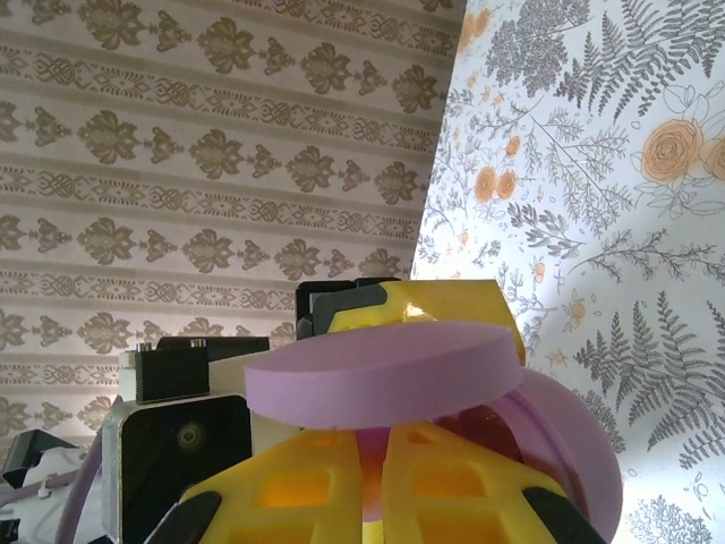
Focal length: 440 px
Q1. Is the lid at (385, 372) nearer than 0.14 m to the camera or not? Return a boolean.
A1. True

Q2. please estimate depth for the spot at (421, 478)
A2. It's roughly 0.070 m from the lens.

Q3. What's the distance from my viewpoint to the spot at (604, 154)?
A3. Roughly 0.337 m from the viewpoint.

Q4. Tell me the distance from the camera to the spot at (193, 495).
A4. Somewhere near 0.063 m.

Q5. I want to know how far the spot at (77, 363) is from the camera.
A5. 0.655 m or so.

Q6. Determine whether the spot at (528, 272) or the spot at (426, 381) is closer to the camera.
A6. The spot at (426, 381) is in front.

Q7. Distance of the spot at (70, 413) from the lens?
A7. Its depth is about 0.674 m.

